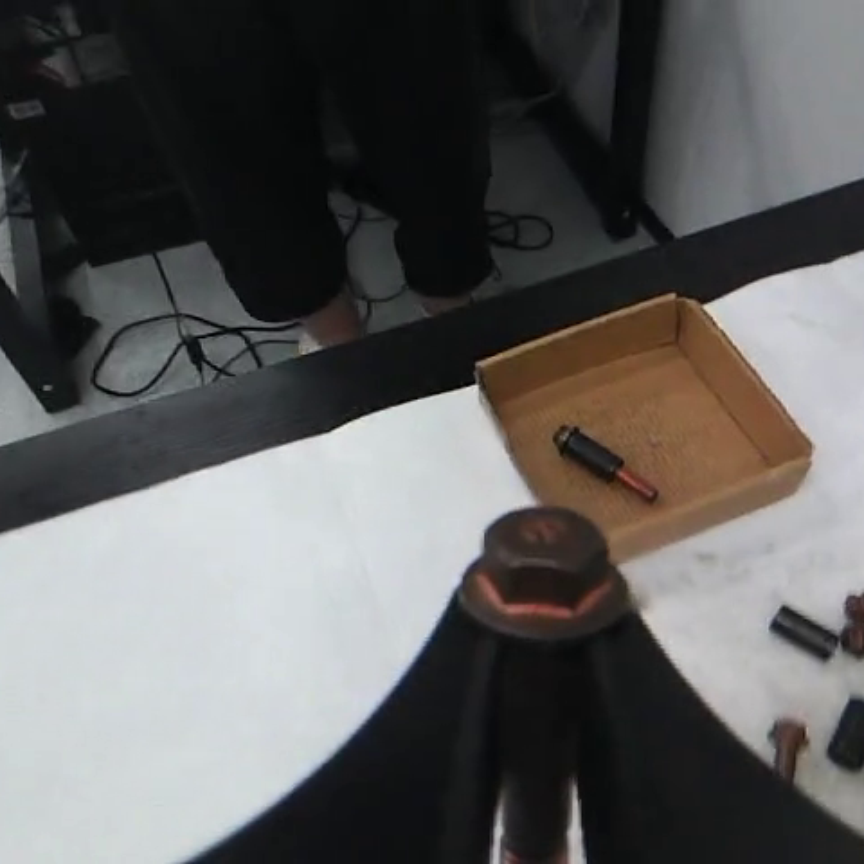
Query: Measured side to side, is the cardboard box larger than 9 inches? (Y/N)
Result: N.
